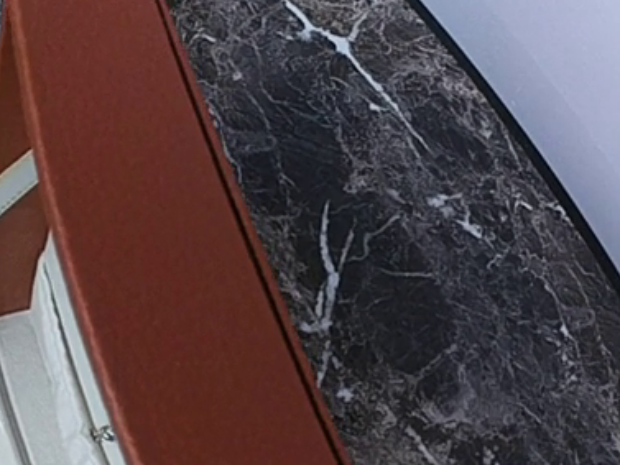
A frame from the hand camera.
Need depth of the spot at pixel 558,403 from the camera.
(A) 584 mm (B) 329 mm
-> (B) 329 mm
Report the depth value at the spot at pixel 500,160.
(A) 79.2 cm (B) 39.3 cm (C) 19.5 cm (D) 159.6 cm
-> (B) 39.3 cm
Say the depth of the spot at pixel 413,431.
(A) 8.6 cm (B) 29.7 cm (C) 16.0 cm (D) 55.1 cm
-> (B) 29.7 cm
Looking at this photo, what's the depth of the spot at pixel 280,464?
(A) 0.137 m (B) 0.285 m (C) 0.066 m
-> (C) 0.066 m
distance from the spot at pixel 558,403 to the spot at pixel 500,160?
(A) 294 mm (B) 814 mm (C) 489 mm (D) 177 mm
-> (D) 177 mm
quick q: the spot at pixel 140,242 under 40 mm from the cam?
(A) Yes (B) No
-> (B) No
